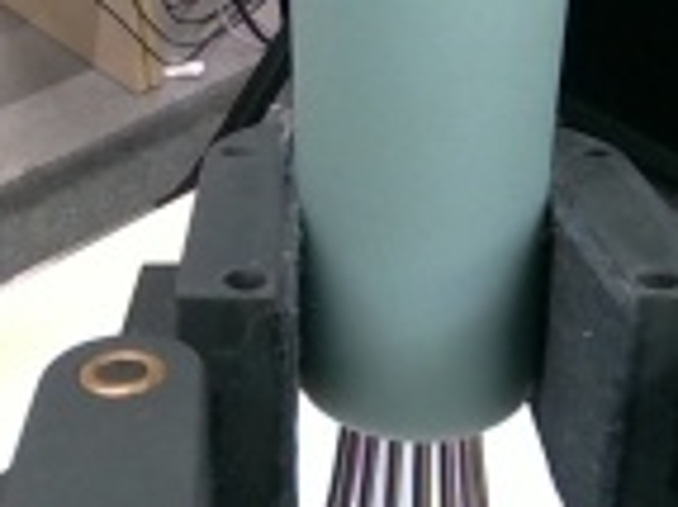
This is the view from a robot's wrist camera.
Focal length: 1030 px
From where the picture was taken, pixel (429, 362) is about 95 millimetres away.
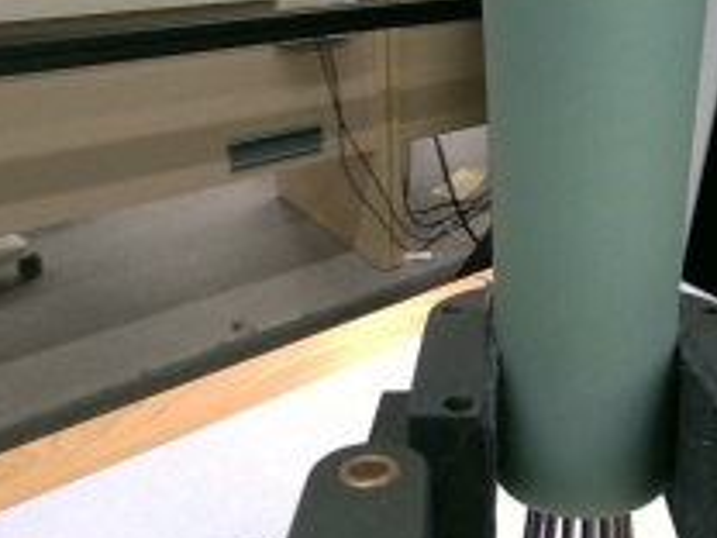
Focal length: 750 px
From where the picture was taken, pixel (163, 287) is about 1872 millimetres away.
